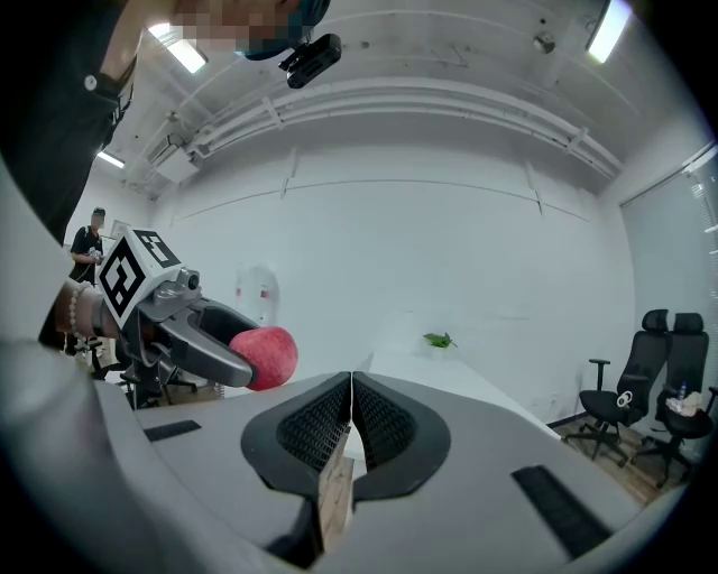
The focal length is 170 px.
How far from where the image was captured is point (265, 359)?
144mm

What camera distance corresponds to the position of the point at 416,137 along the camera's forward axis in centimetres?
131.2

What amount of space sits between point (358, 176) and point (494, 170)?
1286 mm

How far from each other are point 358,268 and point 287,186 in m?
1.14

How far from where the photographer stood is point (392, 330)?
1190 mm

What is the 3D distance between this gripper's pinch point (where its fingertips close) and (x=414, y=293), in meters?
1.16

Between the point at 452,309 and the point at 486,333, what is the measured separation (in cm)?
32.8

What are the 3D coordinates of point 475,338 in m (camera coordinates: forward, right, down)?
(1.076, 0.850, 0.380)

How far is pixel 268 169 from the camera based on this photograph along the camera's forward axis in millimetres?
1571

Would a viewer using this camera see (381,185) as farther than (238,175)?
No

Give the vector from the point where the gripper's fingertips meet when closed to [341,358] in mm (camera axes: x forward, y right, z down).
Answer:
(1127, -126, 497)

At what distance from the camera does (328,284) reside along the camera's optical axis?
1305 millimetres

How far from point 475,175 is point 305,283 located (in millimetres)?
1762

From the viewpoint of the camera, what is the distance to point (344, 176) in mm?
1381

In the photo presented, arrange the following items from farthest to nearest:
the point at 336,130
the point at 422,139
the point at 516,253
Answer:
the point at 336,130 > the point at 422,139 > the point at 516,253

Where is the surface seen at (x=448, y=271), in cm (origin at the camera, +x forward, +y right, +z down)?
(115.9, 65.3, -10.6)

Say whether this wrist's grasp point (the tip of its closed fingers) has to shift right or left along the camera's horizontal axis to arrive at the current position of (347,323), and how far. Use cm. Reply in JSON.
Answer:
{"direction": "left", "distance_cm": 8.2}

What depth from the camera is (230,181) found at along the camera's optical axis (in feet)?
5.55

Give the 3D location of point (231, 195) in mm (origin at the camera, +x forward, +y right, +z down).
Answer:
(1641, -1555, -1109)

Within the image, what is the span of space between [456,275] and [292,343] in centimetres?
125.8

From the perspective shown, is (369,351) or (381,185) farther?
(381,185)

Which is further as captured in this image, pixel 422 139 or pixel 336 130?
pixel 336 130

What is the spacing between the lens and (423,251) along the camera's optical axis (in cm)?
120.4

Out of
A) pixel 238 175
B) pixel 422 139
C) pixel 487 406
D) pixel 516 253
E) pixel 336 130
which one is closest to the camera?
pixel 487 406

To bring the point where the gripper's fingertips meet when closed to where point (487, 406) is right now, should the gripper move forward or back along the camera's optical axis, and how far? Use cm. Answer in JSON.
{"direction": "back", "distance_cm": 4.4}

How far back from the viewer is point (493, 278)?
1091 millimetres

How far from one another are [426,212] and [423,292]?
0.63 metres
